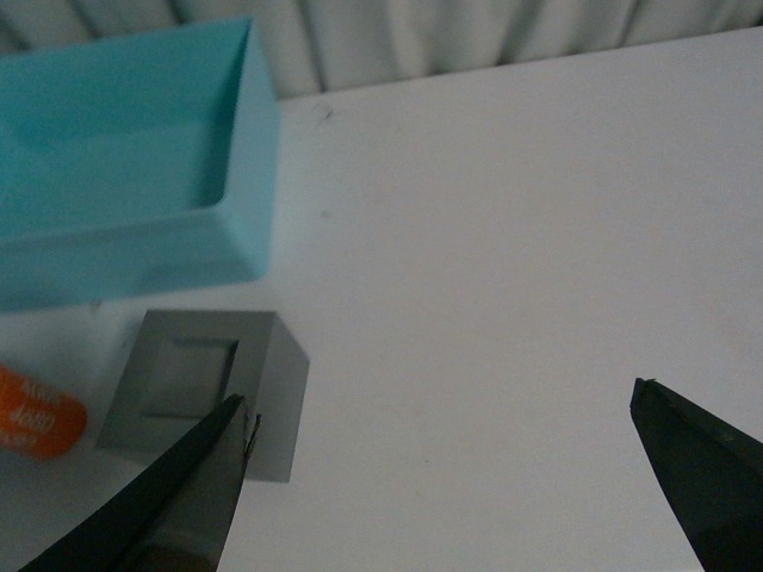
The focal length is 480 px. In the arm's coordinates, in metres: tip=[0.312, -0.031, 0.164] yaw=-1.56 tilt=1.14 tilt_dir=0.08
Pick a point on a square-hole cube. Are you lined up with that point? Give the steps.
Square-hole cube: at (204, 386)
Spot straight below the gripper: (446, 542)
Error right in the image ≈ -0.137 m
Error up in the image ≈ 0.074 m
Image right, in the arm's axes = (cos(yaw), sin(yaw)) = (cos(-1.56), sin(-1.56)) = (0.011, -1.000)
Image up, in the arm's axes = (-sin(yaw), cos(yaw)) = (1.000, 0.011)
Move = error right × image right + error up × image up = -0.137 × (0.011, -1.000) + 0.074 × (1.000, 0.011) = (0.072, 0.138) m
New position = tip + move = (0.312, -0.031) + (0.072, 0.138) = (0.384, 0.107) m
Distance to move = √(0.072² + 0.138²) = 0.156 m
Lined up (within 0.02 m)? 0.156 ≥ 0.02, so no
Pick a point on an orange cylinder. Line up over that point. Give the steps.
Orange cylinder: at (36, 417)
Spot straight below the gripper: (446, 542)
Error right in the image ≈ -0.267 m
Error up in the image ≈ 0.068 m
Image right, in the arm's axes = (cos(yaw), sin(yaw)) = (cos(-1.56), sin(-1.56)) = (0.011, -1.000)
Image up, in the arm's axes = (-sin(yaw), cos(yaw)) = (1.000, 0.011)
Move = error right × image right + error up × image up = -0.267 × (0.011, -1.000) + 0.068 × (1.000, 0.011) = (0.065, 0.268) m
New position = tip + move = (0.312, -0.031) + (0.065, 0.268) = (0.377, 0.237) m
Distance to move = √(0.065² + 0.268²) = 0.276 m
Lined up before moving (within 0.02 m)? 0.276 ≥ 0.02, so no
